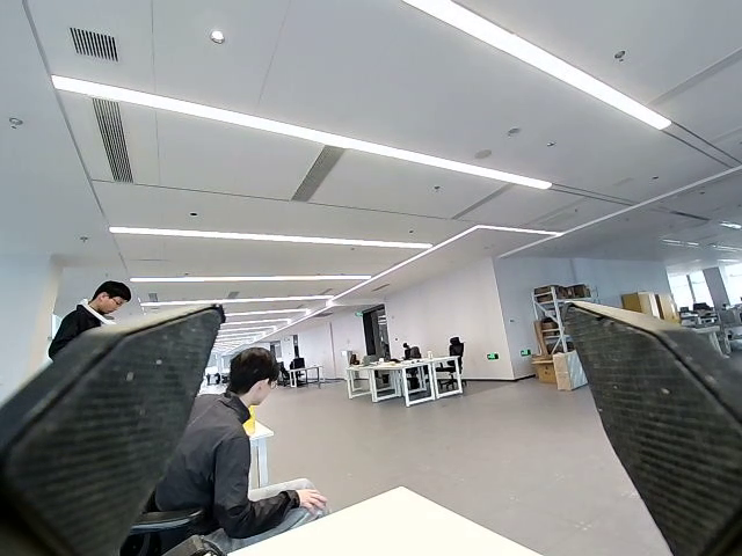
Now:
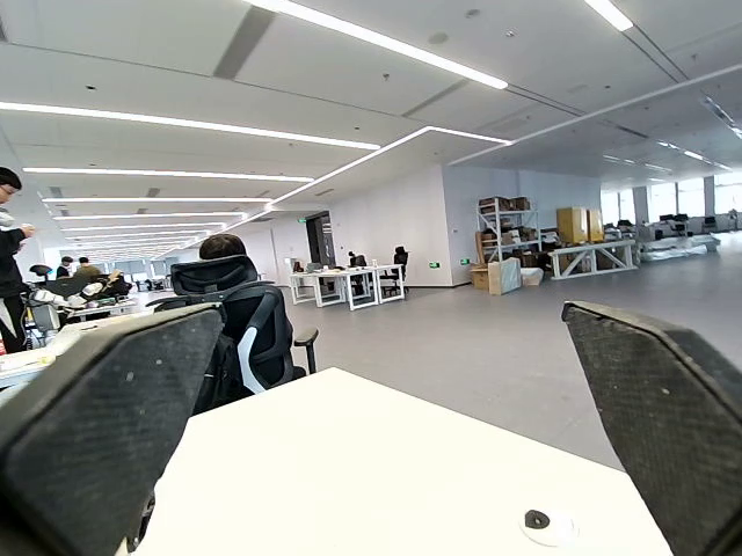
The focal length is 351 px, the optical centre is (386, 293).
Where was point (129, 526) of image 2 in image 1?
on the gripper
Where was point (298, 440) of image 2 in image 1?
out of view
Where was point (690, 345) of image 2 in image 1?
on the gripper
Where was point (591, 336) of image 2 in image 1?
on the gripper
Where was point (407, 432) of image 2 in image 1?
out of view
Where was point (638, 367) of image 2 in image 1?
on the gripper
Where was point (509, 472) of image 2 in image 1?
out of view
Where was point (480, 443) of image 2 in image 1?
out of view
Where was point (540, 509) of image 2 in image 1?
out of view
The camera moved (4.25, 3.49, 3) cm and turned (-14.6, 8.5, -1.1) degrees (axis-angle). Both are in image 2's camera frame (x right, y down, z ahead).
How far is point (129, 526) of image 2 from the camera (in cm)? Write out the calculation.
In image 1: it moves with the camera, so can't triangulate
Depth ≈ 6.2 cm
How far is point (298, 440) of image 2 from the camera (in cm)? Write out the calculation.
In image 1: out of view, so can't triangulate
Depth ≈ 62.3 cm
